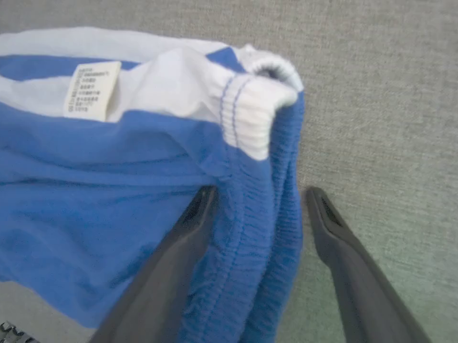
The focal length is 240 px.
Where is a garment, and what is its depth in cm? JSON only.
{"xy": [73, 187], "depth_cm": 11.2}
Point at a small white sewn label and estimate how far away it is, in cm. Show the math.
Position in the image: (94, 79)
Endpoints: (83, 118), (99, 62)
Apparent size = √((99 - 83)² + (118 - 62)²) = 58 px
True size ≈ 2.7 cm
Depth = focal length · true size / apparent size = 240 · 2.7 / 58 = 11.2 cm
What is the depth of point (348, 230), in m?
0.081
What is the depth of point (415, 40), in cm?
9.1
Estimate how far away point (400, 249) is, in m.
0.088
